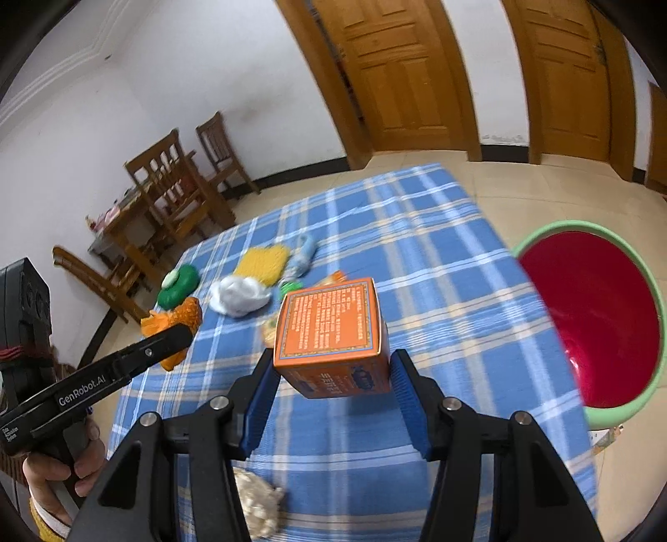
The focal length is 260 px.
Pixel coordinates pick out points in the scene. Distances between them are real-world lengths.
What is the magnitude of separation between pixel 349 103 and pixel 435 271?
1.930 metres

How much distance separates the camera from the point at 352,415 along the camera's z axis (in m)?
0.173

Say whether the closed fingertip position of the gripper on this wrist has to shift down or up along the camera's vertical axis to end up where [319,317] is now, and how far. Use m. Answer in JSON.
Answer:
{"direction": "up", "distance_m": 0.024}

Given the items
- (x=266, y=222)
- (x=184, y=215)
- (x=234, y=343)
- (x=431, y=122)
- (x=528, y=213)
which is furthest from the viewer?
(x=431, y=122)

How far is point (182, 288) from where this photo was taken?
36.9 centimetres

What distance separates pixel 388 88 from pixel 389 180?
5.600 feet

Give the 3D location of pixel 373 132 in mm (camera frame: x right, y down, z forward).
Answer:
(322, -1294, 1812)

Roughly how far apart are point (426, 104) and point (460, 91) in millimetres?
382

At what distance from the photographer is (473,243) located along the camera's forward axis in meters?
0.235

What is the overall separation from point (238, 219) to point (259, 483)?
2.236m

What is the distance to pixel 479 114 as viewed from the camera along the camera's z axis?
1.116 metres

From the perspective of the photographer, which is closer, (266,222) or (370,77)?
(266,222)

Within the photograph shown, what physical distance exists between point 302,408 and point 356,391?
0.089 m

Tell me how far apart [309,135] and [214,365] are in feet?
6.396

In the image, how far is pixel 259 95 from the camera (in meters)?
1.505

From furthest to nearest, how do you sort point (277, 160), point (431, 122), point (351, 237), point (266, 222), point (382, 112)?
1. point (277, 160)
2. point (382, 112)
3. point (431, 122)
4. point (266, 222)
5. point (351, 237)

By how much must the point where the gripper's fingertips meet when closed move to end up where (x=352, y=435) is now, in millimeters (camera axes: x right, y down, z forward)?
(12, 68, 34)

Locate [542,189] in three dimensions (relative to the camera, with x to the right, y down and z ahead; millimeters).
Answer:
(1174, -568, 1002)

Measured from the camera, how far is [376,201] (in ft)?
1.159

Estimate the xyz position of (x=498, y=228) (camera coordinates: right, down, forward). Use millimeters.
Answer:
(737, -275, 958)

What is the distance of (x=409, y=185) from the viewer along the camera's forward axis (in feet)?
1.158

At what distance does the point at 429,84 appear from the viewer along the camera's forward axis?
1252mm

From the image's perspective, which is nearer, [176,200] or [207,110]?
[176,200]

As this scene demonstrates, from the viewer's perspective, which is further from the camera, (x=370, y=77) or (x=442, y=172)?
(x=370, y=77)

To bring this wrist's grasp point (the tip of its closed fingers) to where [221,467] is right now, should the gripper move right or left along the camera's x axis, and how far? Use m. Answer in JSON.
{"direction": "left", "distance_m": 0.030}

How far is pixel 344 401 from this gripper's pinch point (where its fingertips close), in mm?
73

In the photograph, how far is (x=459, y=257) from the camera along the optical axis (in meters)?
0.231
